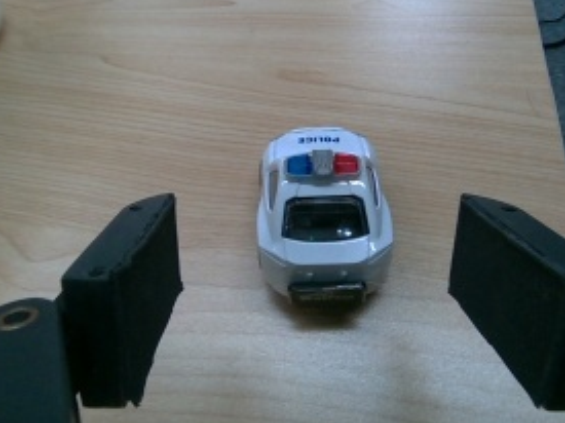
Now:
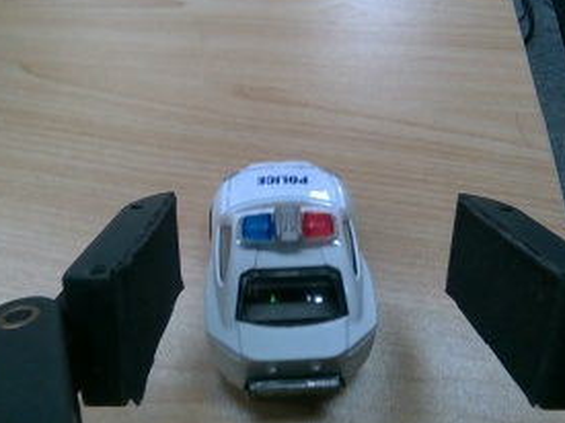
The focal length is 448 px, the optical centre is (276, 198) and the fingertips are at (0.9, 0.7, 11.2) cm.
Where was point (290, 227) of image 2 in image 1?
[324, 165]
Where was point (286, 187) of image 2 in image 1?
[322, 144]
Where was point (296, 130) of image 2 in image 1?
[331, 105]
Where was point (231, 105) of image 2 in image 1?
[275, 86]
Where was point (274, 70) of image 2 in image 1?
[312, 56]
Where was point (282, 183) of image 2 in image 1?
[318, 142]
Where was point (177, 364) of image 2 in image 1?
[232, 284]
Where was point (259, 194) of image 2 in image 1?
[300, 149]
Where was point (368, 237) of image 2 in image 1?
[391, 190]
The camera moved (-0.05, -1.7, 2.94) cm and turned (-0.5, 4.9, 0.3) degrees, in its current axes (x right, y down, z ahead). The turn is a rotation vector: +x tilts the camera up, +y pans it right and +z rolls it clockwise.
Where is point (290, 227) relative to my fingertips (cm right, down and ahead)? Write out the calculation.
Match in image 1: (324, 165)
Lens distortion: small
Without the rotation = (324, 165) rotated by (0.5, -4.9, -0.3) degrees = (285, 161)
Parallax in y = 161 − 227 = -66 px
Pixels from centre = 161 − 198 = -37 px
Depth = (focal length × move down − pixels from centre × move ahead) ÷ parallax = (448 × (-1.7) − (-37) × 2.94) ÷ (-66) = (-761.6 − (-108.78)) ÷ (-66) = -652.82 ÷ (-66) = 9.9 cm
Right of the camera = (x − centre x) × depth ÷ focal length = (290 − 276) × 9.9 ÷ 448 = 0.3 cm
Down from the camera = (y − centre y) × depth ÷ focal length = (227 − 198) × 9.9 ÷ 448 = 0.6 cm
Offset = (right, down, depth) − fingertips = (0.3, 0.6, 9.9) − (0.9, 0.7, 11.2) = (-0.6, -0.1, -1.3) cm
Between the fingers? yes
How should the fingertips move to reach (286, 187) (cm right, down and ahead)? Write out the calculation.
Match in image 1: (322, 144)
Lens distortion: small
Without the rotation = (322, 144) rotated by (0.5, -4.9, -0.3) degrees = (283, 140)
Parallax in y = 140 − 187 = -47 px
Pixels from centre = 140 − 198 = -58 px
Depth = (focal length × move down − pixels from centre × move ahead) ÷ parallax = (448 × (-1.7) − (-58) × 2.94) ÷ (-47) = (-761.6 − (-170.52)) ÷ (-47) = -591.08 ÷ (-47) = 12.6 cm
Right of the camera = (x − centre x) × depth ÷ focal length = (286 − 276) × 12.6 ÷ 448 = 0.3 cm
Down from the camera = (y − centre y) × depth ÷ focal length = (187 − 198) × 12.6 ÷ 448 = -0.3 cm
Offset = (right, down, depth) − fingertips = (0.3, -0.3, 12.6) − (0.9, 0.7, 11.2) = (-0.6, -1.0, 1.4) cm
Between the fingers? no
